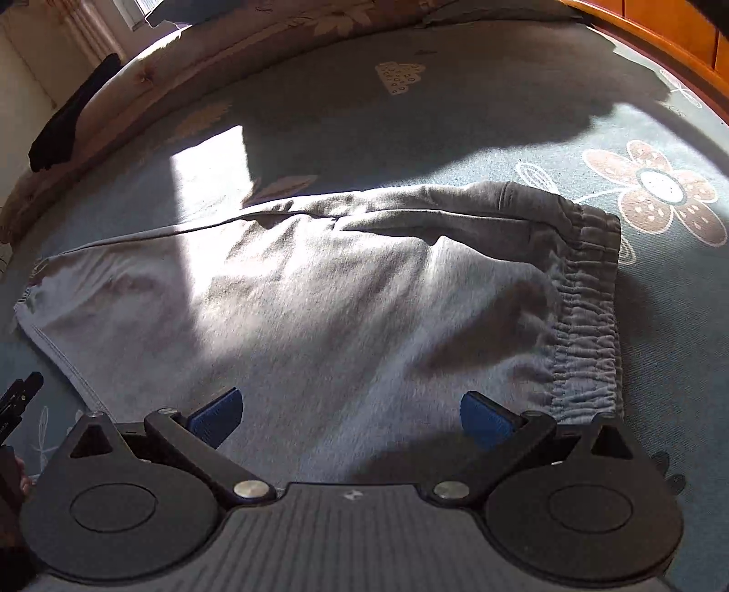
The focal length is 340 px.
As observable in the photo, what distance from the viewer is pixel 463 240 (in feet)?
0.719

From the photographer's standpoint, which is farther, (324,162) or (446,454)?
(324,162)

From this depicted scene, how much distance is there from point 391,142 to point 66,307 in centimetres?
47.3

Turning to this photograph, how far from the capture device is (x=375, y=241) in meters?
0.239

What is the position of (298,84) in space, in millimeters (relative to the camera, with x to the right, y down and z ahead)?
(-96, -384, 472)

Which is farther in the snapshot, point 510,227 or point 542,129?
point 542,129

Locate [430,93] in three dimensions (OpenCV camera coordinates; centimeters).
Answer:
(9.3, -27.0, 34.6)

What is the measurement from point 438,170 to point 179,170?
15.07 inches

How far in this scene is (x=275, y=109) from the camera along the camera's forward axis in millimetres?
437

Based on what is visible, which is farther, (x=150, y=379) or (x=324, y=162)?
(x=324, y=162)

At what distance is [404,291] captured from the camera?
0.214 meters

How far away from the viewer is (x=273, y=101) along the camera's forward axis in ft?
1.503

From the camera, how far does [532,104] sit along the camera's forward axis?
0.294 metres

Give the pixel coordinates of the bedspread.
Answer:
(661, 342)

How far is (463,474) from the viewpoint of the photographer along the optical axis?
6.5cm

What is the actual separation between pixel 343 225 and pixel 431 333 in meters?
0.120

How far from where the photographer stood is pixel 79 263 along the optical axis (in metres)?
0.395

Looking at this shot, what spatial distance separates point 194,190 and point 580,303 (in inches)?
16.69
